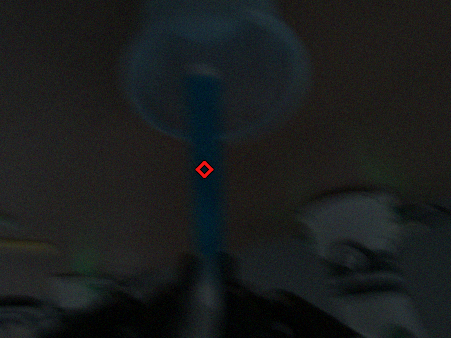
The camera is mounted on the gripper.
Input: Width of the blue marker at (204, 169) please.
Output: 1.5 centimeters
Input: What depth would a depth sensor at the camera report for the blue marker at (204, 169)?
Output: 13.3 centimeters
